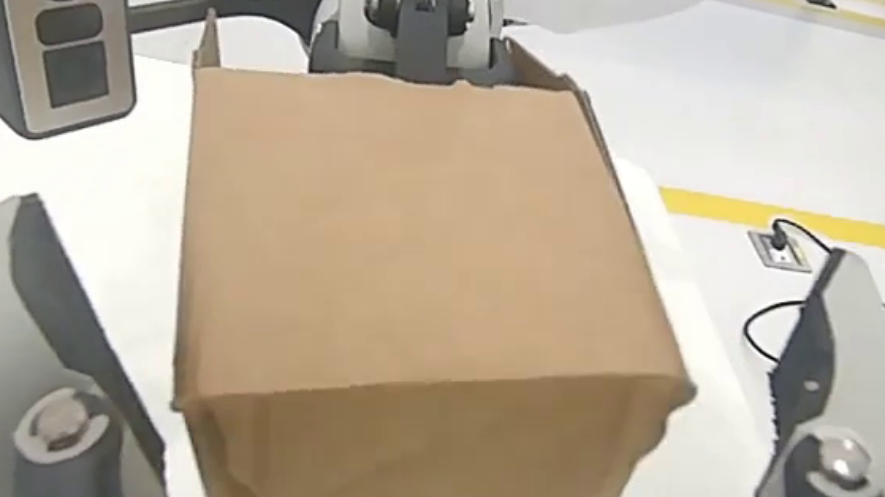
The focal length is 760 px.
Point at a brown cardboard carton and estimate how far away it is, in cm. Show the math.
Pixel: (428, 353)
Edge pixels: (180, 313), (675, 340)
Span in the image = √((675 − 180)² + (340 − 313)²) = 496 px
Real span ≈ 6.8 cm
Distance from the camera = focal length × real span / span in the image = 760 × 6.8 / 496 = 10.4 cm
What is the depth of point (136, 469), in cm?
8.5
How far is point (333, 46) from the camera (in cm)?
18.1
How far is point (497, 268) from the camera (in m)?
0.111
